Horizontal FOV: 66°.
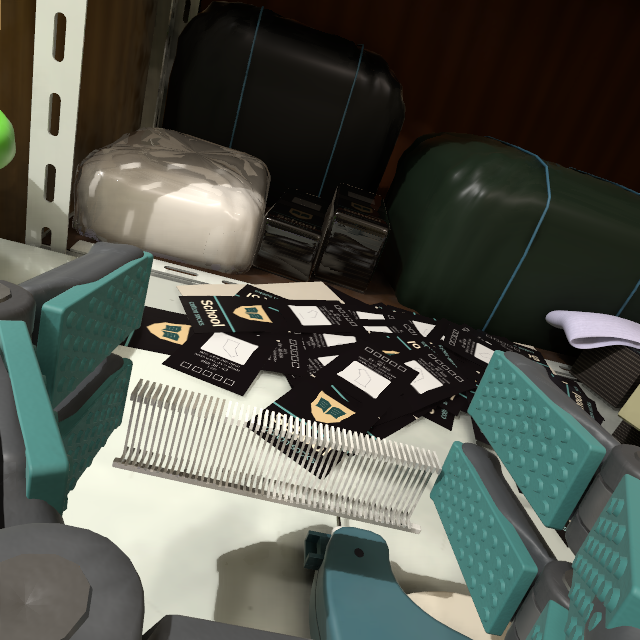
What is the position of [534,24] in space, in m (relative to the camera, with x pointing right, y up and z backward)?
(0.303, 0.417, -0.688)

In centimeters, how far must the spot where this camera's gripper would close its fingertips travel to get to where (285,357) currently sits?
20.3

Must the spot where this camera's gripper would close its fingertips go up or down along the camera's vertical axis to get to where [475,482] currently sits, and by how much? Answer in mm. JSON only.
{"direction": "down", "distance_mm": 21}

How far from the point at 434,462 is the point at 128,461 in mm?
89

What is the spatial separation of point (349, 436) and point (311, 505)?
26mm

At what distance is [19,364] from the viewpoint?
2.40 inches

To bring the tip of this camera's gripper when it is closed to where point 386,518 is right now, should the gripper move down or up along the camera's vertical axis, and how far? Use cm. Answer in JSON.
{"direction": "down", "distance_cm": 4.0}

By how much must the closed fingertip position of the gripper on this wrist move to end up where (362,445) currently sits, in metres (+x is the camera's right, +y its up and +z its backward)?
(0.016, -0.015, -0.012)

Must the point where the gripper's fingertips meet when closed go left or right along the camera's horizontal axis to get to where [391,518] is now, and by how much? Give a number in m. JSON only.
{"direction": "right", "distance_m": 0.026}

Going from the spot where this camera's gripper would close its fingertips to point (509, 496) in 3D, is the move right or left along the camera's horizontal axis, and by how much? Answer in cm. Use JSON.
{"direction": "right", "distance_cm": 5.1}

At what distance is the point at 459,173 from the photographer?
443 mm

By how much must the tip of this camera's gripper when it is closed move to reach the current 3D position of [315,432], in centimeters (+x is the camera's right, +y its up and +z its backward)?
(0.3, -1.1, -1.0)

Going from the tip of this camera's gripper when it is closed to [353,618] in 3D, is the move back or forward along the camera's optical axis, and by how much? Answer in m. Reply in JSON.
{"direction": "forward", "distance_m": 0.036}

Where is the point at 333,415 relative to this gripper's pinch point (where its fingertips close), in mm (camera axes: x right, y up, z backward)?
(12, -36, -162)

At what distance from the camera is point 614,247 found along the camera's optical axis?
457mm

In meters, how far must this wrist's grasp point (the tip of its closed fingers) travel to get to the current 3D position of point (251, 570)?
0.10

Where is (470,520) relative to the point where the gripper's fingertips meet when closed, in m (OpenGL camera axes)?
(0.042, -0.030, 0.004)

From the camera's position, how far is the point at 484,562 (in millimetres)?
113

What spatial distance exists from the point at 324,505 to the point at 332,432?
0.086 ft

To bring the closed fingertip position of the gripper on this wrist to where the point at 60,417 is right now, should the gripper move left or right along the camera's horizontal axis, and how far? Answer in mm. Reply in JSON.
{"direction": "left", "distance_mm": 49}
